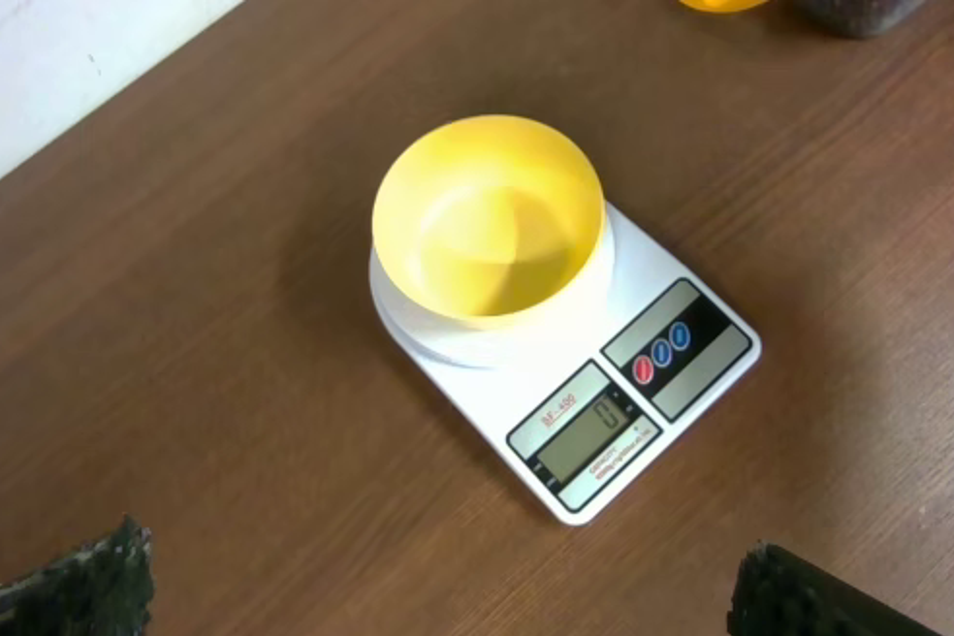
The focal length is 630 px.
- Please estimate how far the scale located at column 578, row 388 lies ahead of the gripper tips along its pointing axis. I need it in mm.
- 233 millimetres forward.
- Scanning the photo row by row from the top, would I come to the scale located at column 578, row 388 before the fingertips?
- Yes.
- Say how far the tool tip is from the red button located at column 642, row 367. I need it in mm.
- The red button located at column 642, row 367 is 277 millimetres away.
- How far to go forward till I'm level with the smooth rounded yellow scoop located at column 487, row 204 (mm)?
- That'd be 302 millimetres.
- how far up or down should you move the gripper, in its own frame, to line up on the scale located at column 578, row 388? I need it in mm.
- It's 100 millimetres down.
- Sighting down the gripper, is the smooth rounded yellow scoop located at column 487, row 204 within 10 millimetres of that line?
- No
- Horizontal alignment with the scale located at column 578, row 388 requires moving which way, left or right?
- For the scale located at column 578, row 388, it's right.
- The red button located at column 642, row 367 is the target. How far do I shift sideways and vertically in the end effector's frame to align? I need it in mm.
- It's 106 millimetres right and 91 millimetres down.
